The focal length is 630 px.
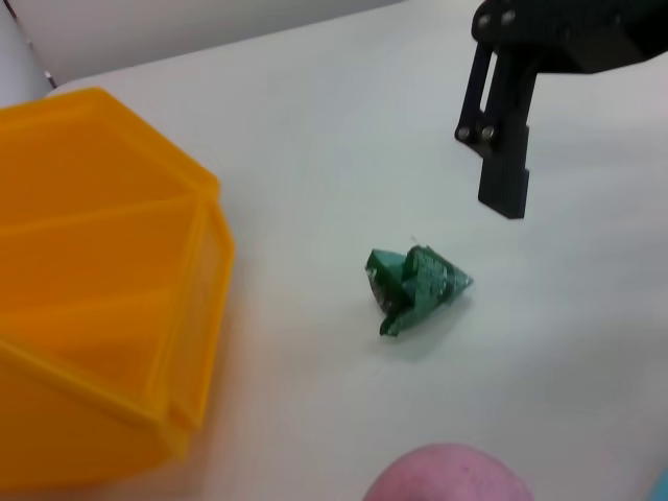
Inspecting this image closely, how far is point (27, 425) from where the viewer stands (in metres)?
0.230

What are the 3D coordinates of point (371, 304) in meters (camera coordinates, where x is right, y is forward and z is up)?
(0.022, 0.317, -0.026)

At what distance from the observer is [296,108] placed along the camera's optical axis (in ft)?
1.548

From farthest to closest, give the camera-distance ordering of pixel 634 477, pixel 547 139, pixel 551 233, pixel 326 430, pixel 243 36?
pixel 243 36 → pixel 547 139 → pixel 551 233 → pixel 326 430 → pixel 634 477

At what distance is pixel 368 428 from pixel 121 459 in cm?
9.9

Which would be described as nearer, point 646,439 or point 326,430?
point 646,439

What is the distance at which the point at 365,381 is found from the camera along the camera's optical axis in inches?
11.24

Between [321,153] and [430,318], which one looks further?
[321,153]

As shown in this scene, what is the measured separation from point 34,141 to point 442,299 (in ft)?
0.656

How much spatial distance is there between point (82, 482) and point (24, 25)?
49.7 centimetres

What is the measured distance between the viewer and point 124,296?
0.358 meters

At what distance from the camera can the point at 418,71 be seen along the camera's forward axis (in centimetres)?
46.7

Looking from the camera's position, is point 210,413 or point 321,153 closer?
point 210,413

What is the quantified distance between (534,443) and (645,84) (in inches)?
10.01

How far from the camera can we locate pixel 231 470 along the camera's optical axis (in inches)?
10.64

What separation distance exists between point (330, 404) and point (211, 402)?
0.058 metres

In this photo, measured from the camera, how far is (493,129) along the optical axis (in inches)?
8.73

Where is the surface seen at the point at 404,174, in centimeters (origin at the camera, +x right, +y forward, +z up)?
(4.7, 38.5, 4.7)

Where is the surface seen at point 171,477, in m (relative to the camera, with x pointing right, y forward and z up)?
(-0.066, 0.275, -0.096)

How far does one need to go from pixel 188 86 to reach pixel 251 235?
0.221 metres

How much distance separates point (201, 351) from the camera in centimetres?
27.1

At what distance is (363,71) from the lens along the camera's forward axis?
48.6cm

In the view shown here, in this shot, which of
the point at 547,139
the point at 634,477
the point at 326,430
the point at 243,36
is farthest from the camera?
the point at 243,36
